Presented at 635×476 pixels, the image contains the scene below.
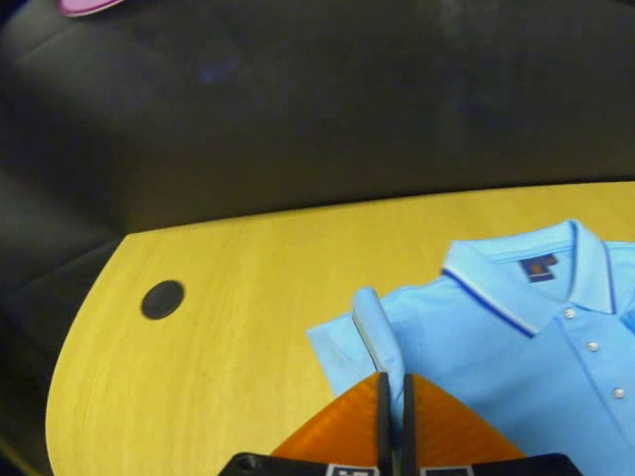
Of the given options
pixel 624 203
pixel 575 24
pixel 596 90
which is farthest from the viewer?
pixel 624 203

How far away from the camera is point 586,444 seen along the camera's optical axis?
101 mm

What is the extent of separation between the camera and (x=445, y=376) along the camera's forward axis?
0.569 feet

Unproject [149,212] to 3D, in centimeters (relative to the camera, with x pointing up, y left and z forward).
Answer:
(3.7, 21.6, 37.2)

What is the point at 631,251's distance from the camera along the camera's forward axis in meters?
0.19

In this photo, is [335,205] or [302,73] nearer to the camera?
[302,73]

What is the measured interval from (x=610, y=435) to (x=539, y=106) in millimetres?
342

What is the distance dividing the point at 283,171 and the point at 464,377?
10.61 inches

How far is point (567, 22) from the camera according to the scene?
0.593 ft

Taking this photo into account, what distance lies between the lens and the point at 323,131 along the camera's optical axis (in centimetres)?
29.9

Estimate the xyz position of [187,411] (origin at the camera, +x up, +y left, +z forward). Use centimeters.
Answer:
(-13.0, 9.9, 18.3)

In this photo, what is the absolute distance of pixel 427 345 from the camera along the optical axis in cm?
19.4

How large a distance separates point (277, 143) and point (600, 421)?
1.214 ft

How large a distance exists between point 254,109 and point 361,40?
0.12m

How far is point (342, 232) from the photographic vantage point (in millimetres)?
303

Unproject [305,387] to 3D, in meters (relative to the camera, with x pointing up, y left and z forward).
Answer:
(-0.104, 0.012, 0.185)

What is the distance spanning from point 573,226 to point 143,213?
47.4cm

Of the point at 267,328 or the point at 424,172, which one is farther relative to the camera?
the point at 424,172

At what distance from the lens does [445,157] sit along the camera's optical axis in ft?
1.00

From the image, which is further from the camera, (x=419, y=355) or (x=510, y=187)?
(x=510, y=187)

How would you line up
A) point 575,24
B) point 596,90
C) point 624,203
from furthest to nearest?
1. point 624,203
2. point 596,90
3. point 575,24

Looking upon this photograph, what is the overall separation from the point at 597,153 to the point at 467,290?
0.931 ft

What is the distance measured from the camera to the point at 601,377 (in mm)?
131
